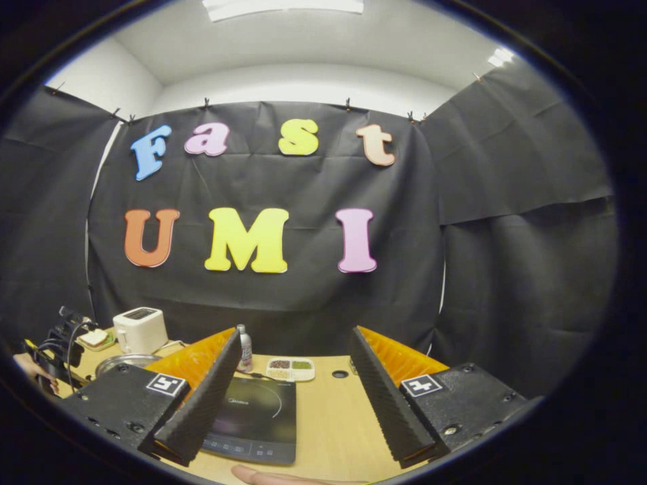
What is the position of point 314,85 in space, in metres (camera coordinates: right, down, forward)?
(-0.010, -1.283, 1.149)

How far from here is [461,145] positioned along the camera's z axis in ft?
2.526

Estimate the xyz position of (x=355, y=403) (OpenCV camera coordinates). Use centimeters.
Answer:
(10.5, 47.6, 41.2)

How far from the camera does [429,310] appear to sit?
892 mm

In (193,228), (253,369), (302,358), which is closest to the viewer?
(253,369)

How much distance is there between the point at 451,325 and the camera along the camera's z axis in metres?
0.775

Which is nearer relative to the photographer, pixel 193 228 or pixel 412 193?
pixel 193 228

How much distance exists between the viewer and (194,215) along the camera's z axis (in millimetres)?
831

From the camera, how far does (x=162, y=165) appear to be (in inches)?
31.73

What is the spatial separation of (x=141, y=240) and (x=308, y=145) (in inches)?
38.07

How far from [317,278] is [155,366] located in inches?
31.67

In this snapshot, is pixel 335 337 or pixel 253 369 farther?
pixel 335 337

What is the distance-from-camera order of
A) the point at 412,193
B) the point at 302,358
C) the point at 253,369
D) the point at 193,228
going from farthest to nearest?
the point at 412,193
the point at 193,228
the point at 302,358
the point at 253,369

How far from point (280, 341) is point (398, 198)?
89.6cm

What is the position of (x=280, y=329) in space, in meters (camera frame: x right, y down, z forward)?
(-0.168, 0.410, 0.812)

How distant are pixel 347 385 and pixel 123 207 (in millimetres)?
1314

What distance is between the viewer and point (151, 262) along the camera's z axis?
0.736 metres

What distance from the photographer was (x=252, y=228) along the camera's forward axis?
2.870ft

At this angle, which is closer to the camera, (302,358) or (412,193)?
(302,358)

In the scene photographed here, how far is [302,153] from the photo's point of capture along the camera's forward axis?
0.966 meters

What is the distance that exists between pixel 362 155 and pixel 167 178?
0.979 m

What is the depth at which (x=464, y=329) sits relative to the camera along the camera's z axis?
69.0 centimetres

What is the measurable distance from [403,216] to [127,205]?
137.1cm
